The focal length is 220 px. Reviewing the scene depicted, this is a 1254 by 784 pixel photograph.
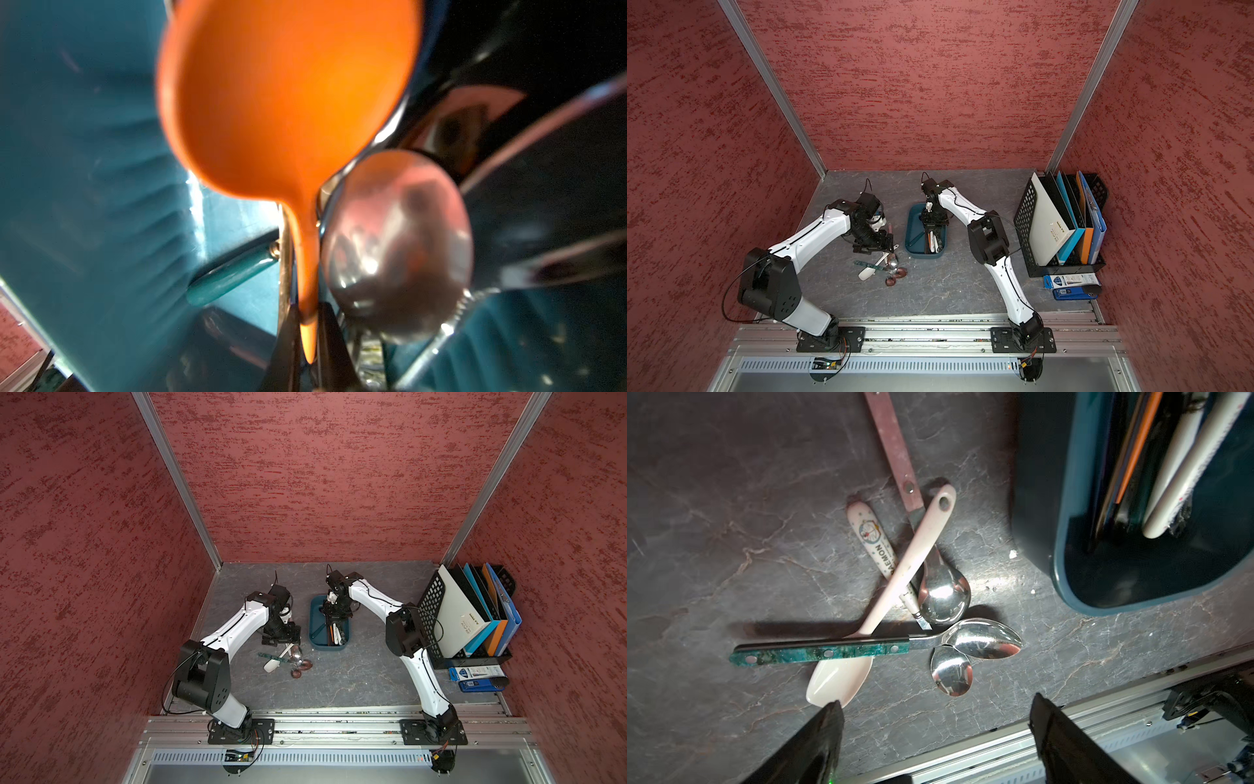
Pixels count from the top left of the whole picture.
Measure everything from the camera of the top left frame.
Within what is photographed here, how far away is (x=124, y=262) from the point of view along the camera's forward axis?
0.101 metres

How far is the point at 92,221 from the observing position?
0.275ft

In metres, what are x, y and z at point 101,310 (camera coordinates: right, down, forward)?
(-0.094, 0.050, 0.098)

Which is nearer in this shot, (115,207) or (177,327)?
(115,207)

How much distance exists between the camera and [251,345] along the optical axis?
167 millimetres

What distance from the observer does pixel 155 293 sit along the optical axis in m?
0.124

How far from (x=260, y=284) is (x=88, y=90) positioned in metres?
0.109

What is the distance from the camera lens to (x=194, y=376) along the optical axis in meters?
0.153

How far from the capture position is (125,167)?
0.088 metres

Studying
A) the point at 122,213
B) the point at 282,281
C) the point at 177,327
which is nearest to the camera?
the point at 122,213

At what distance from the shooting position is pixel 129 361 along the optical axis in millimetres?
121

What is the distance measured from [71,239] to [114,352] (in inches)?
2.71

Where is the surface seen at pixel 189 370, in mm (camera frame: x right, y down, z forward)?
(-83, 115, 152)

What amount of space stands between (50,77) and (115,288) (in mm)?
85

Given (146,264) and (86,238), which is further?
(146,264)

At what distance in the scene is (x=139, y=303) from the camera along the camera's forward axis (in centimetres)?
11.7
